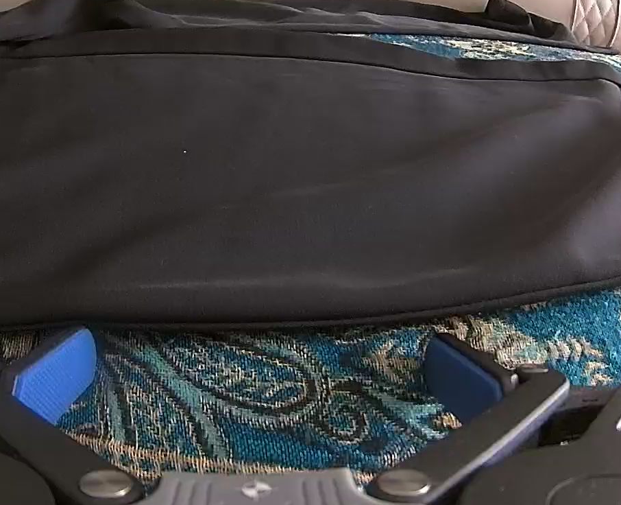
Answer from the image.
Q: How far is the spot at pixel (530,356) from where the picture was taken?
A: About 6.4 in.
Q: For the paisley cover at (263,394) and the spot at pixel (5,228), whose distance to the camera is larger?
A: The spot at pixel (5,228) is more distant.
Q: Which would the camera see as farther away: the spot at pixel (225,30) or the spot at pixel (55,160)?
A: The spot at pixel (225,30), it's more distant.
